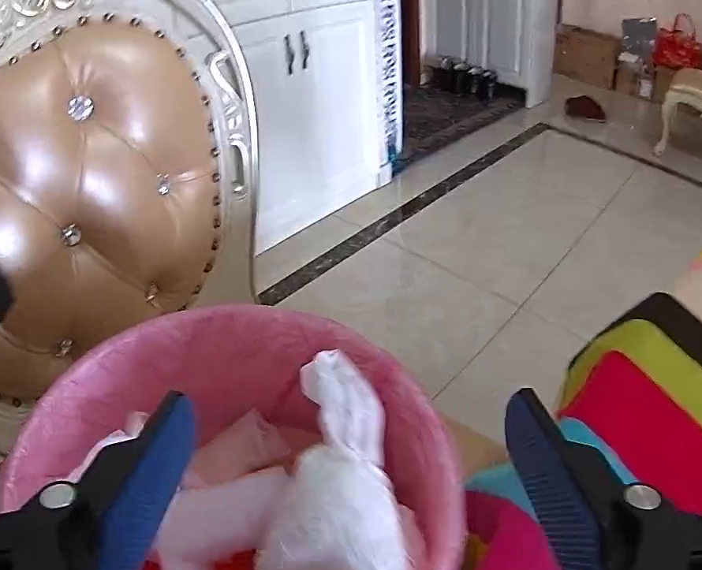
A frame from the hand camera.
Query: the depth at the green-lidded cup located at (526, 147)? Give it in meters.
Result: not in frame
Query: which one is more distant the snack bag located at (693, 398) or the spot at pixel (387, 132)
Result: not in view
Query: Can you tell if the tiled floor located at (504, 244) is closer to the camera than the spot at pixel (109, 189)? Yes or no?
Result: no
